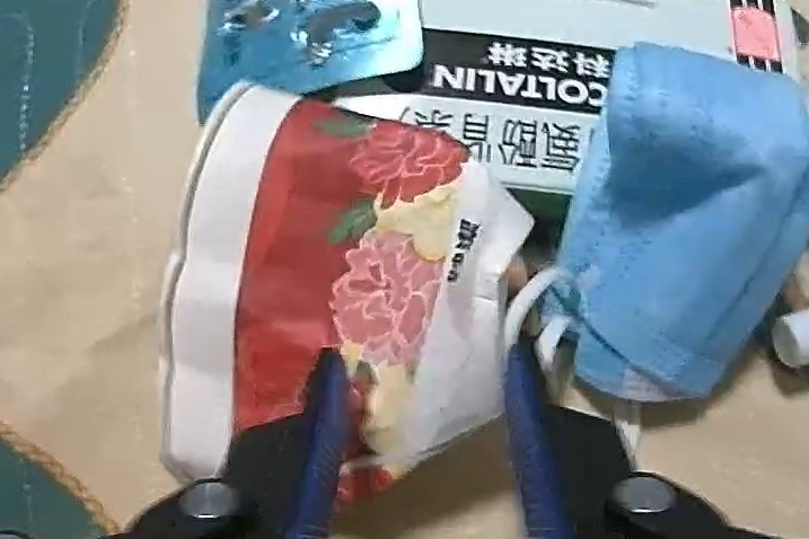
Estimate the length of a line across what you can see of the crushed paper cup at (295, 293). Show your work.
True span ~ 7.0 cm
Edges: (166, 273), (500, 326)
Apparent span = sqrt((500 - 166)**2 + (326 - 273)**2) = 338 px
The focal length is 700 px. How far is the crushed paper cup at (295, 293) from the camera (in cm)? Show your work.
Depth = focal length * true span / apparent span = 700 * 7.0 / 338 = 14.5 cm
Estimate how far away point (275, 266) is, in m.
0.138
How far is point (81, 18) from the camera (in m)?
0.200
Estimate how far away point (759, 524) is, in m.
0.151
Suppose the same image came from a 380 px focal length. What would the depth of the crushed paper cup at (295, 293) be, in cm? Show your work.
Depth = focal length * true span / apparent span = 380 * 7.0 / 338 = 7.9 cm
